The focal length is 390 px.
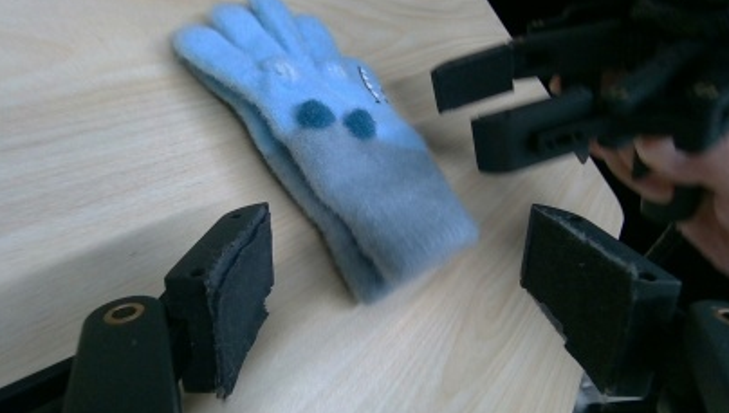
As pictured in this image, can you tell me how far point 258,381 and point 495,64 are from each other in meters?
0.169

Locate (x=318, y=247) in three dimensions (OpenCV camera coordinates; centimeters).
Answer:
(-1.7, 1.5, 14.7)

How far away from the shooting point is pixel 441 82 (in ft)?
0.620

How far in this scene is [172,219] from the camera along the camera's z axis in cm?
11.7

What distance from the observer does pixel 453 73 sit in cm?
18.7

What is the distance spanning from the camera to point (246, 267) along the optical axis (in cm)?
8.0

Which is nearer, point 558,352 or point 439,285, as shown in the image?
point 439,285

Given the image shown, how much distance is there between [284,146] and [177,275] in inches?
3.16

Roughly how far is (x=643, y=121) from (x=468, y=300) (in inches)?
4.13

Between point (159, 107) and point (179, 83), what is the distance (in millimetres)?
13

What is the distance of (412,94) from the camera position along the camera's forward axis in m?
0.235

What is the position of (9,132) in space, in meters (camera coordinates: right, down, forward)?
(-0.091, -0.019, 0.100)

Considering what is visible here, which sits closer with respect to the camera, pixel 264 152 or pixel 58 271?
pixel 58 271

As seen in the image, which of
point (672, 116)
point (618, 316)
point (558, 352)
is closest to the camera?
point (618, 316)

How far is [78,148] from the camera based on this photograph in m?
0.108

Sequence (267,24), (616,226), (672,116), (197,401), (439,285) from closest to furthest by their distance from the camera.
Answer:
(197,401) → (672,116) → (267,24) → (439,285) → (616,226)

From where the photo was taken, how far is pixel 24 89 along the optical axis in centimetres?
10.6

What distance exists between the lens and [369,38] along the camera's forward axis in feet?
0.752

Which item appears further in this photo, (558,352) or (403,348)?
(558,352)

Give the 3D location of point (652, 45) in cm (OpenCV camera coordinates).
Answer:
(12.4, -6.9, 16.7)

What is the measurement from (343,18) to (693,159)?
184 millimetres

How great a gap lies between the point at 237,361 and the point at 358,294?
6.6 centimetres

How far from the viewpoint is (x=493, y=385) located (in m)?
0.178
